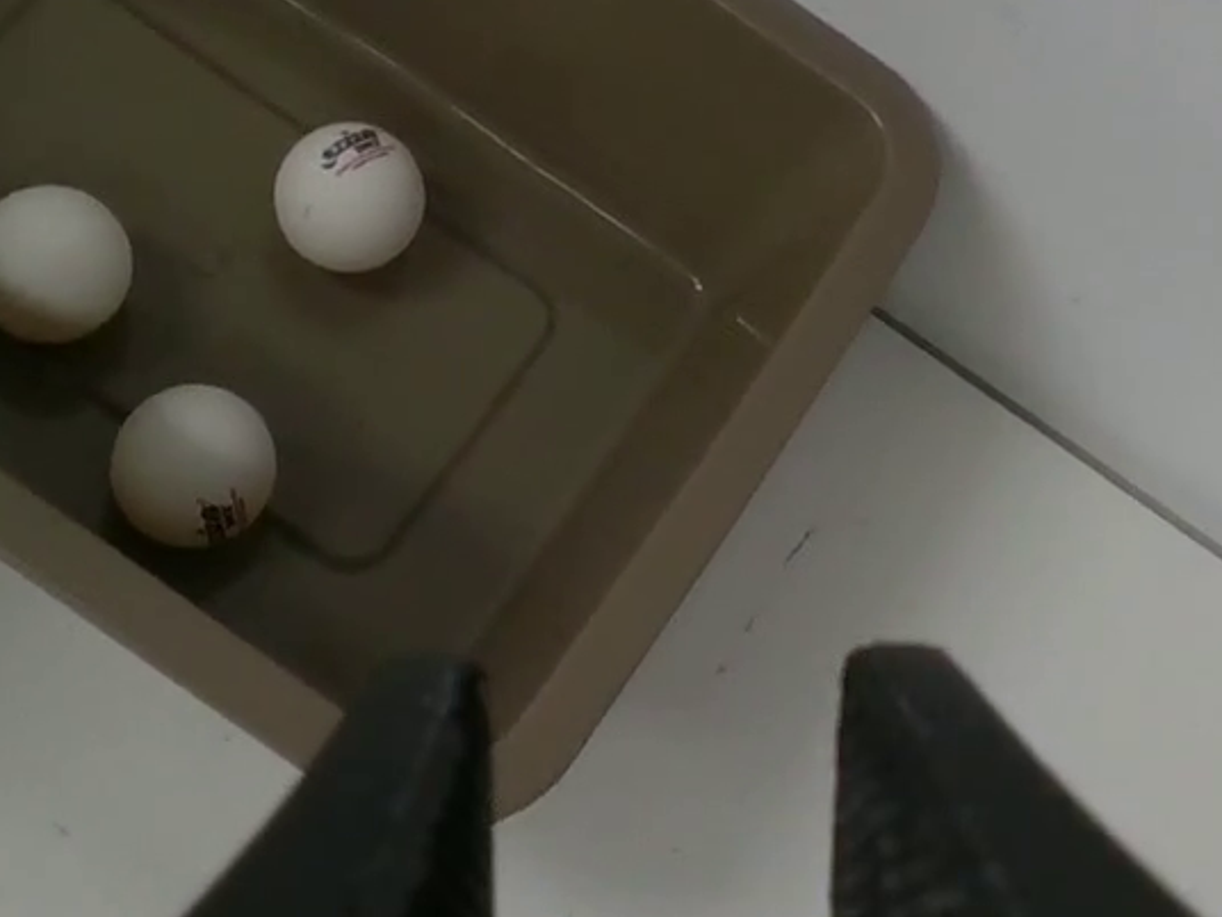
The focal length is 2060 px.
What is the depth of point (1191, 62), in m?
0.457
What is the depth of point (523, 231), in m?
0.573
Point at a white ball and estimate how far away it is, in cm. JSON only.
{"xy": [44, 245], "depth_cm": 50.4}
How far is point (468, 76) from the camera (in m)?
0.574
